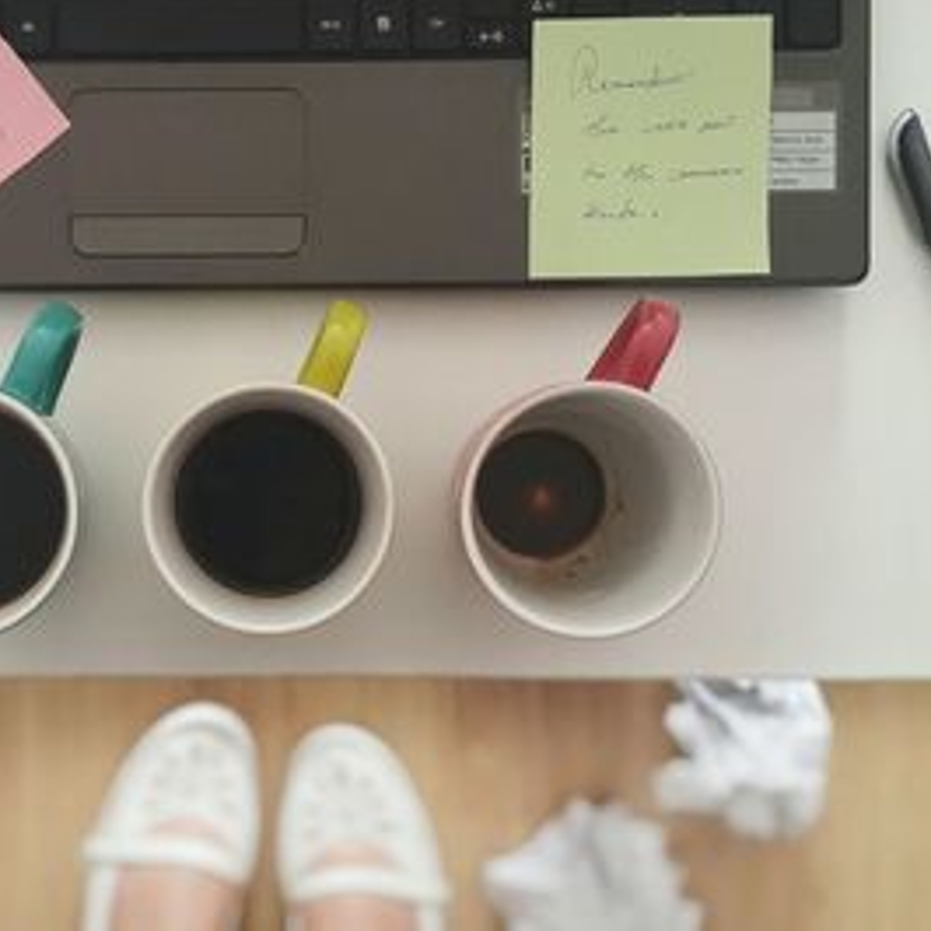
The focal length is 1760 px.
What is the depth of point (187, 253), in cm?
57.1
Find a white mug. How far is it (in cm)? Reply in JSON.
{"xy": [8, 404], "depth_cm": 52.5}
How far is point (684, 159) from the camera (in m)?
0.570
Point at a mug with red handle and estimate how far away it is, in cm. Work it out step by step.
Position in the image: (593, 495)
Opposite edges: (551, 631), (652, 302)
Size in pixels = √((652 − 551)² + (631 − 302)²) = 344 px
Real size ≈ 11.0 cm
Depth = focal length × real size / size in pixels = 1760 × 11.0 / 344 = 56.3 cm
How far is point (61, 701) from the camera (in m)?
0.760
